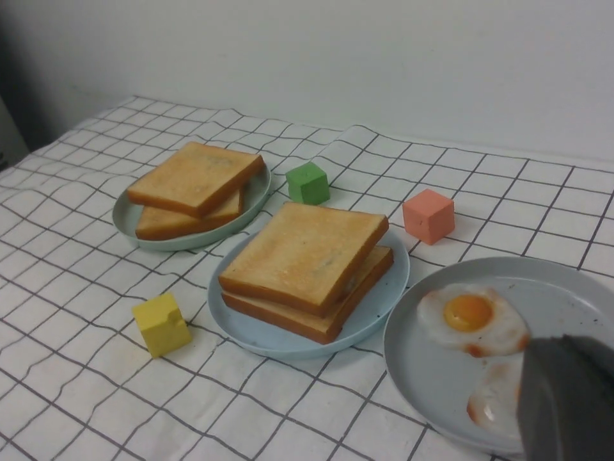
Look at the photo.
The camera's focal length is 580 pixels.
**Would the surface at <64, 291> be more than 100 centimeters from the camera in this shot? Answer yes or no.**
no

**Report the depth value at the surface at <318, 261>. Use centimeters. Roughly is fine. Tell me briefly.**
The estimated depth of the surface at <318, 261> from the camera is 50 centimeters.

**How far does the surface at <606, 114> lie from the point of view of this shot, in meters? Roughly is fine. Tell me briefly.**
The distance from the camera to the surface at <606, 114> is 0.58 meters.

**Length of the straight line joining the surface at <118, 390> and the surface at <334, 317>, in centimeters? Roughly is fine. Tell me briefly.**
Measured point to point, the surface at <118, 390> and the surface at <334, 317> are 19 centimeters apart.

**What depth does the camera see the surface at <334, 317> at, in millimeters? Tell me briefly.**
Along the camera's viewing axis, the surface at <334, 317> is 480 millimeters out.

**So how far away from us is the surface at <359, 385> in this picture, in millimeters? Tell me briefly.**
The surface at <359, 385> is at a depth of 444 millimeters.

